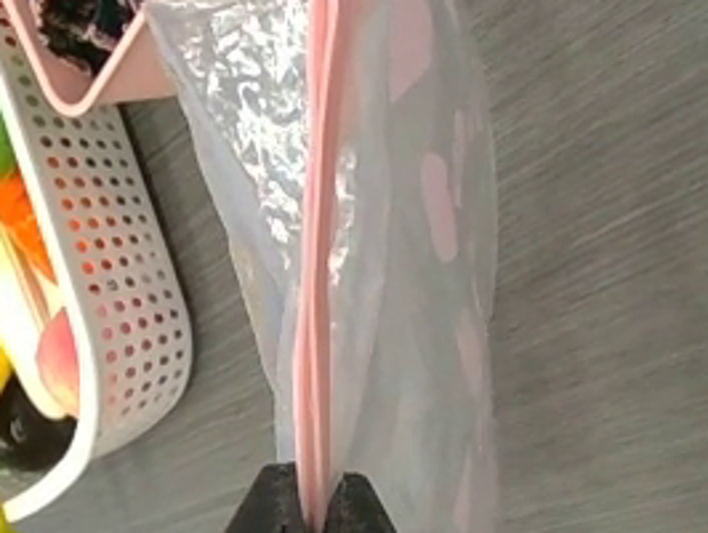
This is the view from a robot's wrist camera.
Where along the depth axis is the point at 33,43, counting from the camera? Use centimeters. That's 50.3 cm.
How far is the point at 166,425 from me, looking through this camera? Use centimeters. The point at 166,425 sits about 61.3 cm away.
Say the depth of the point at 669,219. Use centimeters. The camera is 37.5 cm from the point at 669,219.
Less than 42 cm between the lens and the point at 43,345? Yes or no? no
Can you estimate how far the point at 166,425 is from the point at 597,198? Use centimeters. Around 32.1 cm.
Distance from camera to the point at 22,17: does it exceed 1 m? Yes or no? no
